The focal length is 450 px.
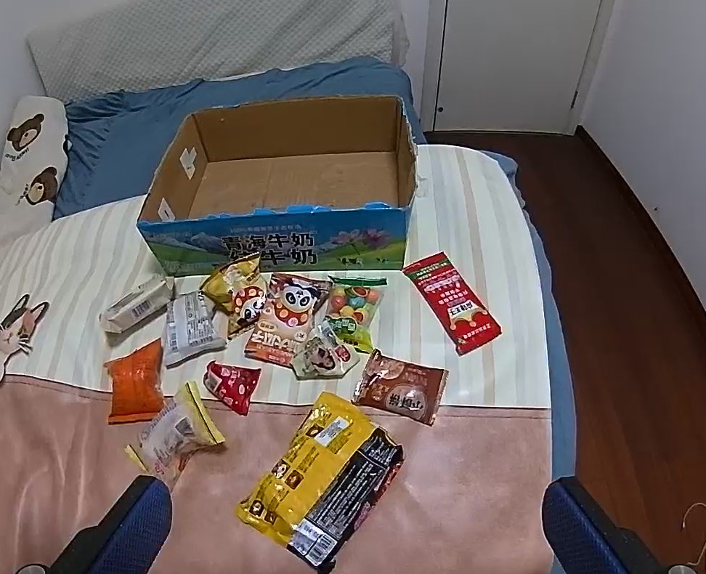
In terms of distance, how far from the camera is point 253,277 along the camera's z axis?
0.56 metres

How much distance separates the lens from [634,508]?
116.0 centimetres

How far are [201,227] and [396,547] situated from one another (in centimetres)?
43.0

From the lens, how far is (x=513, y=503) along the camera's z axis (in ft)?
1.39

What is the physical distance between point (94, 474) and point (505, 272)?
587 millimetres

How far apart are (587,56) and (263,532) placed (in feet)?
7.86

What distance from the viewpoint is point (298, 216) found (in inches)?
20.00

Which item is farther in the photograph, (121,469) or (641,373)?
(641,373)

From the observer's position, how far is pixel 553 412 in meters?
0.49

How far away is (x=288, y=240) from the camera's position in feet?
1.78

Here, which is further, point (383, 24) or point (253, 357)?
point (383, 24)

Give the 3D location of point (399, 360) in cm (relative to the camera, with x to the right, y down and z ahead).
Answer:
(5.3, 8.3, 50.6)

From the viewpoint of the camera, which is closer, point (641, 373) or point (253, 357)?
point (253, 357)

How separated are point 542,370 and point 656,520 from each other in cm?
124.2

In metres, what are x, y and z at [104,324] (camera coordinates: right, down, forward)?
(-0.331, 0.039, 0.529)

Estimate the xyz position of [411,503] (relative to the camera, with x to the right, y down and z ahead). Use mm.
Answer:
(62, 224, 425)

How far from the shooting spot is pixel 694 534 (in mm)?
1079

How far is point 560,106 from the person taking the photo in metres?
2.10

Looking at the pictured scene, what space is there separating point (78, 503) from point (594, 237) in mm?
2125

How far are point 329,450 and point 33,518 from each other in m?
0.40

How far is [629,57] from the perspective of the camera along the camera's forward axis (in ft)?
5.31
